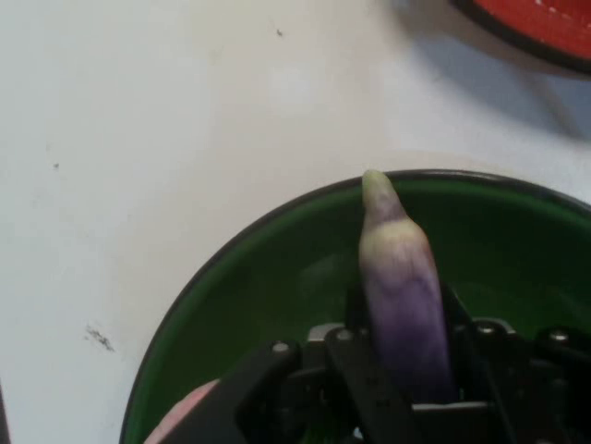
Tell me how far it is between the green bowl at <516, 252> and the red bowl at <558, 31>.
around 7.8 centimeters

